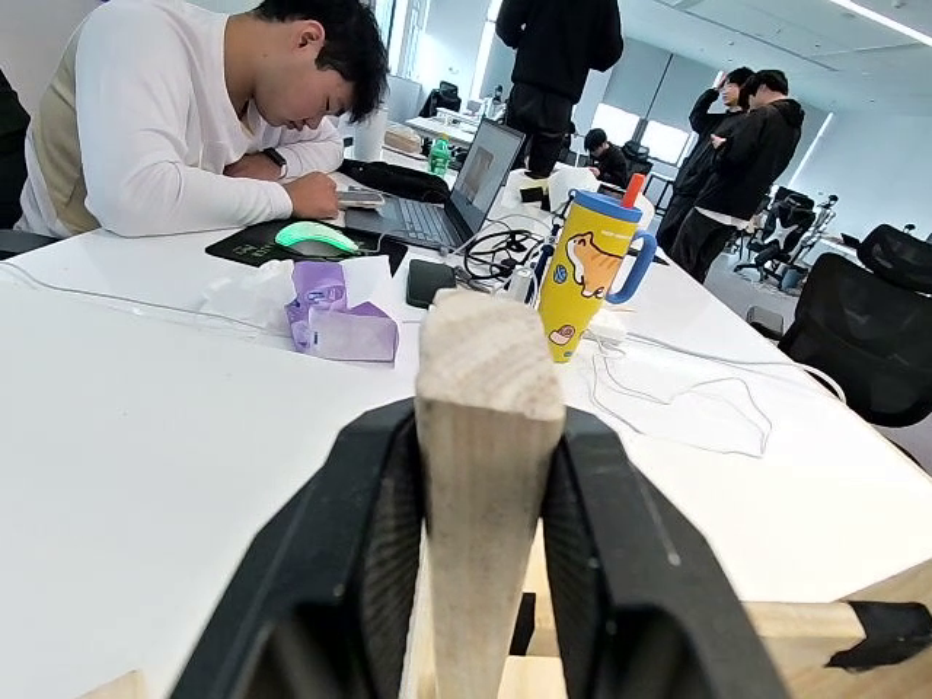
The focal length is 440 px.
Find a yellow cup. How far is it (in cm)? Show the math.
Pixel: (600, 229)
Edges: (564, 361), (621, 205)
Apparent size = sqrt((621 - 564)^2 + (361 - 205)^2) = 166 px
Actual size: about 21.3 cm
Distance from the camera = focal length * actual size / apparent size = 440 * 21.3 / 166 = 56.5 cm
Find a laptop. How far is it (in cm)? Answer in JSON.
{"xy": [423, 224], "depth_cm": 99.6}
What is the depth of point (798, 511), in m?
0.50
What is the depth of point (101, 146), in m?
0.57
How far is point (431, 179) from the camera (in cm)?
119.9
